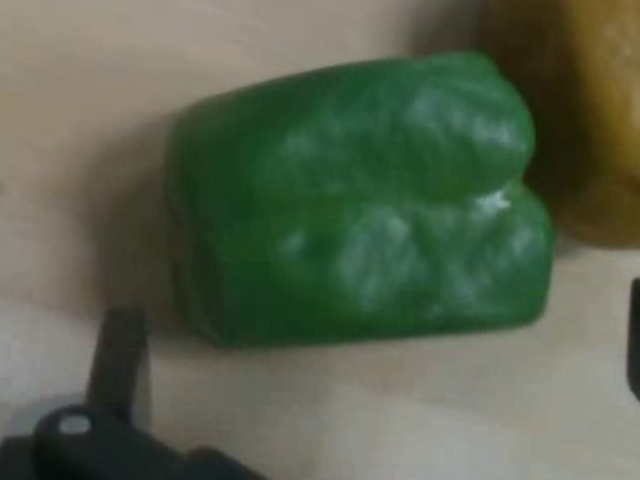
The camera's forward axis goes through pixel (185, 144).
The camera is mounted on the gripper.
**Question:** Identify the pepper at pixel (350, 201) and give its position relative to the camera as x, y, z in m, using the axes x right, y down, z forward.
**Answer:** 0.034, 0.012, 0.224

